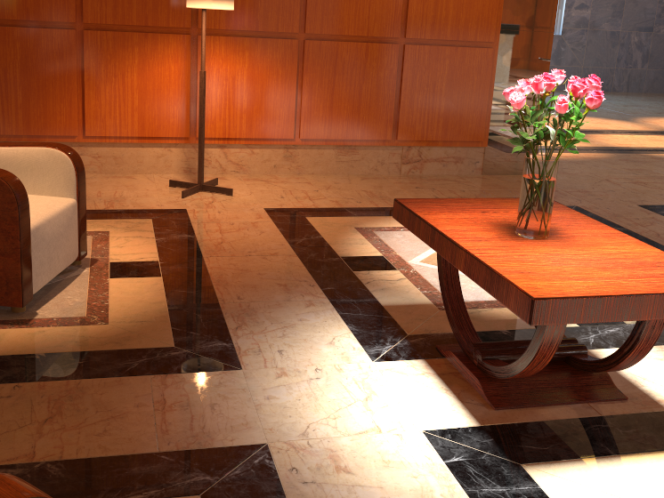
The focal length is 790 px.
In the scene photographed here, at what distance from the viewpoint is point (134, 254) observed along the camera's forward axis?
4062 mm

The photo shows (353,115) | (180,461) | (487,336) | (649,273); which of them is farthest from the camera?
(353,115)

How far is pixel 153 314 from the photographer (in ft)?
10.9

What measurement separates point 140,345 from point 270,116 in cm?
324

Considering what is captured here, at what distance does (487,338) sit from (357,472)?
1.19 meters

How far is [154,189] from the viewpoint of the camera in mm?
5429

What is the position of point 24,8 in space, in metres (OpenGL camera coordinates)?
(-2.11, 1.65, -5.27)

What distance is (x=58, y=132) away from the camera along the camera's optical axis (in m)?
5.58

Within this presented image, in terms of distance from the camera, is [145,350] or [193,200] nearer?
[145,350]

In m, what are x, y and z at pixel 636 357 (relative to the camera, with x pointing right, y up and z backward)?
(1.02, -0.36, -2.69)

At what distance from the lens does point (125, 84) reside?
5601 mm

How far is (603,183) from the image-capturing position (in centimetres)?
658

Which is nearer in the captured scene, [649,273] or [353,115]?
[649,273]

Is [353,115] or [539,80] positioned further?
[353,115]

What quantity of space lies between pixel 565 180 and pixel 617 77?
9569mm

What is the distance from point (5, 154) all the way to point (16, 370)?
1.30 meters

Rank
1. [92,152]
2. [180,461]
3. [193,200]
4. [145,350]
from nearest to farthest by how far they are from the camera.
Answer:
[180,461] → [145,350] → [193,200] → [92,152]

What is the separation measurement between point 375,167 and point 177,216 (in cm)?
207

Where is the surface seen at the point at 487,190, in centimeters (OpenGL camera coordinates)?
(119, 45, -605)

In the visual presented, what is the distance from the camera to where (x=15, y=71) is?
538 cm

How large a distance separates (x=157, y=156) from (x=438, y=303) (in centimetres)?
301

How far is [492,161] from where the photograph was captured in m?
6.61

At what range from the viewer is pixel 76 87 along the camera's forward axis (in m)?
5.52
